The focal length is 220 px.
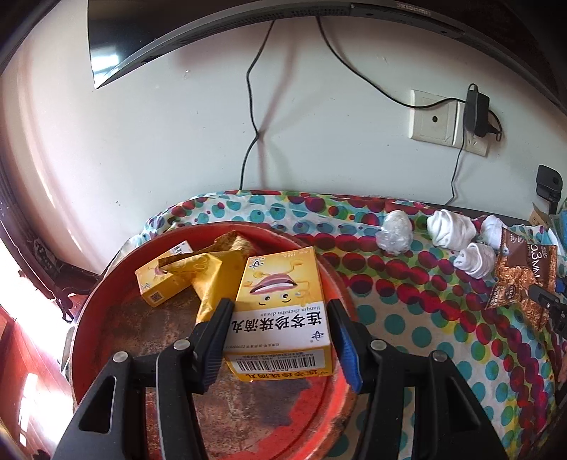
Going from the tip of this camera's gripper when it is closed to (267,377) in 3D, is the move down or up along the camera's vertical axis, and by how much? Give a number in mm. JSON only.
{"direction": "down", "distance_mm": 30}

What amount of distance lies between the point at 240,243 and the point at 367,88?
293 millimetres

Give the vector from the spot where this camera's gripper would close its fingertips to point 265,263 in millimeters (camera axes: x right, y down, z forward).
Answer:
(-8, -22, 8)

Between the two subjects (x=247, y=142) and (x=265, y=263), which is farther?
(x=247, y=142)

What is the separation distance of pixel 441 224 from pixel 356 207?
13.2 cm

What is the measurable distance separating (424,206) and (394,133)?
0.433 feet

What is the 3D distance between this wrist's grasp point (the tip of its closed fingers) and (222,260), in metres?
0.096

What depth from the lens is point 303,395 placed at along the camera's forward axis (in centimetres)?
15.2

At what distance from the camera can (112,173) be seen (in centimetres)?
45.6

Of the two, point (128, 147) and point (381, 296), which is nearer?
point (381, 296)

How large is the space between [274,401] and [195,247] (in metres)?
0.226

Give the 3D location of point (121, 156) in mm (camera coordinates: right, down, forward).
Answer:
(-405, -222, 412)

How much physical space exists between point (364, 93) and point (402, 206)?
0.185 meters

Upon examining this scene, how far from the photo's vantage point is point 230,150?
36.8cm

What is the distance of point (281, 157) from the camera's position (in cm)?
35.9

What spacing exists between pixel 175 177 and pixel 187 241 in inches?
8.91

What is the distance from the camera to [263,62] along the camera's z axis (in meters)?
0.248

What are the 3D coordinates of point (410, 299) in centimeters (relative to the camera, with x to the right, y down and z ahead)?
(14.7, 6.3, 20.6)

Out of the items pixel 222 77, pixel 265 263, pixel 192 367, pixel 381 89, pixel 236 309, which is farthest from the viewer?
pixel 222 77

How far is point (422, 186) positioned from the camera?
325 millimetres

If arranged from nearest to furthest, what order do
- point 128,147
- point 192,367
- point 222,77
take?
point 192,367 < point 222,77 < point 128,147

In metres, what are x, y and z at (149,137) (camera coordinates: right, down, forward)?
(-0.283, -0.231, 0.368)

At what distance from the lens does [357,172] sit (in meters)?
0.346

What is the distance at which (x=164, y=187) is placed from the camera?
456mm

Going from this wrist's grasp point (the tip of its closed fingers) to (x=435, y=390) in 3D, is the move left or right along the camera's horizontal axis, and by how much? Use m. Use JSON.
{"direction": "right", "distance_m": 0.051}

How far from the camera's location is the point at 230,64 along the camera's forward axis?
0.255 metres

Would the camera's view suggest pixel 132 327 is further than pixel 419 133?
No
